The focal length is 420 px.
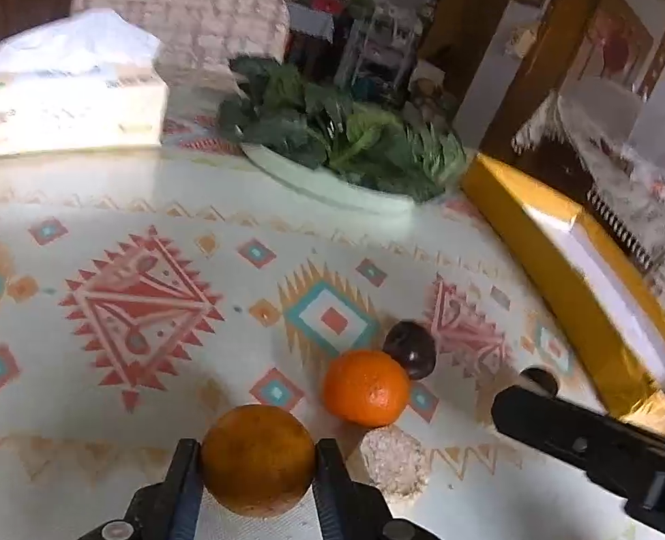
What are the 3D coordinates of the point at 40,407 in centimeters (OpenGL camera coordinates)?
(-10.2, -4.5, -11.5)

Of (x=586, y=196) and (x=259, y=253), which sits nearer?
(x=259, y=253)

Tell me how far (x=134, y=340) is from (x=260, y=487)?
3.49 inches

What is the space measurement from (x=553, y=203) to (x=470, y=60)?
2.987 meters

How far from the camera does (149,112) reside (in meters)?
0.257

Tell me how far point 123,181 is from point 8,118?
0.309ft

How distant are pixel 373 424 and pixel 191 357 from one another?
0.251ft

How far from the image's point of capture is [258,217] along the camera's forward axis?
25.5 centimetres

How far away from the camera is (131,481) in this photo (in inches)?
4.36

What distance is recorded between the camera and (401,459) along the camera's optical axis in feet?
0.453

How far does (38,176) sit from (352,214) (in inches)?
8.50

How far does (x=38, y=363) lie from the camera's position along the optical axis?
0.416 feet

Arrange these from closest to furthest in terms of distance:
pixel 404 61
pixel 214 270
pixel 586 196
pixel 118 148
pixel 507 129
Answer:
pixel 214 270 → pixel 118 148 → pixel 586 196 → pixel 507 129 → pixel 404 61

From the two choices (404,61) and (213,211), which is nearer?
(213,211)

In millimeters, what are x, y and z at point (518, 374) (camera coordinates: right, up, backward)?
(118, -59, -238)

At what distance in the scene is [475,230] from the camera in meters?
0.381

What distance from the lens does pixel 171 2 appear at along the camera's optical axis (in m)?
0.616

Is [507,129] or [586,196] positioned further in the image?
[507,129]

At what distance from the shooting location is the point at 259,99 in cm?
33.1

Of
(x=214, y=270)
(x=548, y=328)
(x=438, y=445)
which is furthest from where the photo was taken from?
(x=548, y=328)

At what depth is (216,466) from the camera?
99 millimetres

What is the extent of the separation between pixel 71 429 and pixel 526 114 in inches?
111.64

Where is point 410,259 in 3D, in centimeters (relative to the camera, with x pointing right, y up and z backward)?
(5.4, 0.8, -28.5)
